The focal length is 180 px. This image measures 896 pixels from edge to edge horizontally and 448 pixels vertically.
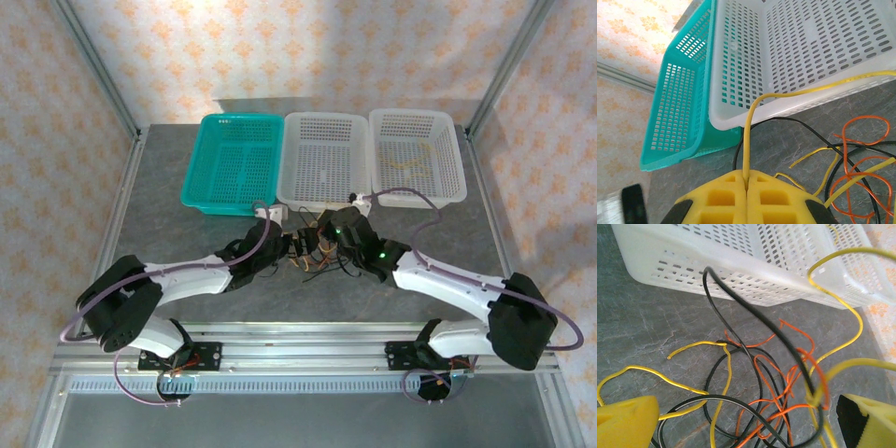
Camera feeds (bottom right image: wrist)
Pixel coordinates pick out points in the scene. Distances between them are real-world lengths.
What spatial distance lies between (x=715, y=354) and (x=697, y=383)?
3.9 centimetres

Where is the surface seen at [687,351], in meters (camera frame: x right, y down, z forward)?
(-0.059, 0.016, 0.191)

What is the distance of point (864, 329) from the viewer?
20.54 inches

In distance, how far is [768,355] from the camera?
257 mm

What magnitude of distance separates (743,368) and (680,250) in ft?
0.505

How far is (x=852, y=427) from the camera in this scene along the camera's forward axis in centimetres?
8.0

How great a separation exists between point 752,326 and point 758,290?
0.069m

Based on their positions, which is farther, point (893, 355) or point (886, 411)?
point (893, 355)

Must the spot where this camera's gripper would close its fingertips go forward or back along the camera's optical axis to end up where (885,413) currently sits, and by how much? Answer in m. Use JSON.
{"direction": "back", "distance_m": 0.024}

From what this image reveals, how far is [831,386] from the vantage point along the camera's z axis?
0.324m

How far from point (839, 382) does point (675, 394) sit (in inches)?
11.80

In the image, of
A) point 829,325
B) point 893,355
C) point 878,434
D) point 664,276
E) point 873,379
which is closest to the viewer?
point 878,434

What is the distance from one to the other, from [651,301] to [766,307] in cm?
16.8

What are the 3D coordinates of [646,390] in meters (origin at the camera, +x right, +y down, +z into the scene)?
(-0.084, 0.046, 0.157)

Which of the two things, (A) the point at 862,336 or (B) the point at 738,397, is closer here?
(B) the point at 738,397

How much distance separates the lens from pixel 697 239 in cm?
10.7

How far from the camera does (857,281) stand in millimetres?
267

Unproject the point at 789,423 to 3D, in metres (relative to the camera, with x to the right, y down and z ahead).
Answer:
(0.059, 0.112, 0.236)

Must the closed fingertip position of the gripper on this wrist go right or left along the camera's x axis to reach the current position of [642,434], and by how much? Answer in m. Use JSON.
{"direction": "left", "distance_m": 0.048}

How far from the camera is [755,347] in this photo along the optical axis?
246 millimetres

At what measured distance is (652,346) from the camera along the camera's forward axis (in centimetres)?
17.2

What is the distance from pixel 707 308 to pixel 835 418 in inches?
10.48

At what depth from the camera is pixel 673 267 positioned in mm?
146

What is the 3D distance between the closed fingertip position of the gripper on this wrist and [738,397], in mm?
120

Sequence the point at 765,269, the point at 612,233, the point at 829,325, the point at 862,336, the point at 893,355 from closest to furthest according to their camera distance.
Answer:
the point at 765,269
the point at 612,233
the point at 829,325
the point at 862,336
the point at 893,355

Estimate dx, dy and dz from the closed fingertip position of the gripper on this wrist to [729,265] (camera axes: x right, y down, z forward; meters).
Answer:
(-0.010, -0.081, 0.025)

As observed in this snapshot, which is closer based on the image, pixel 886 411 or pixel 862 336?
pixel 886 411
